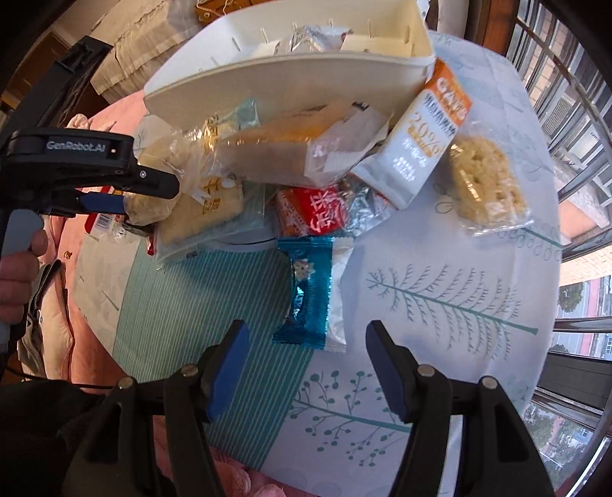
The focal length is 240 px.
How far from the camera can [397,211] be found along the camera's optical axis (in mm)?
168

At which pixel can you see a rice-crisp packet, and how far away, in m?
(486, 184), 0.127 m

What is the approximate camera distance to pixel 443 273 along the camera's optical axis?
15.1 centimetres

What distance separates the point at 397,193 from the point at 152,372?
0.286m

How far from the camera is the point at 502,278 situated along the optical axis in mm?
138

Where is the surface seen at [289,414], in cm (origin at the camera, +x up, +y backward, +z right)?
(-11.8, -15.5, -1.4)

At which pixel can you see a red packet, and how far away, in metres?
(314, 214), 0.154 metres

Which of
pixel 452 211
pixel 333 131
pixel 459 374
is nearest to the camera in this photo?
pixel 333 131

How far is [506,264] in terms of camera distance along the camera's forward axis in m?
0.138

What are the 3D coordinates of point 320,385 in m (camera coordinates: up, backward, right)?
(-0.090, -0.155, 0.010)

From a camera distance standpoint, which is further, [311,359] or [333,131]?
[311,359]

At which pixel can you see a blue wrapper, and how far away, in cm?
(306,291), 14.3 cm

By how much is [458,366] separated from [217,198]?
227 mm

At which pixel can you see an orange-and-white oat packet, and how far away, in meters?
(421,142), 0.129 meters

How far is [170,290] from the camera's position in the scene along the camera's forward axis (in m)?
0.202

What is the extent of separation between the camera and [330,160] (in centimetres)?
10.7

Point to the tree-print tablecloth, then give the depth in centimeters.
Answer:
[440,306], 14.7 centimeters

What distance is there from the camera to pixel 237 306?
18.2cm

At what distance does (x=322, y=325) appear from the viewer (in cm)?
14.3

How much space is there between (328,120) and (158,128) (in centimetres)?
33.4

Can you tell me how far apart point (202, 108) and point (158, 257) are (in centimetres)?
16.5

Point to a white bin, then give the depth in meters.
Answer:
[287,77], 0.139 meters

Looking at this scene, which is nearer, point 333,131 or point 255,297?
point 333,131
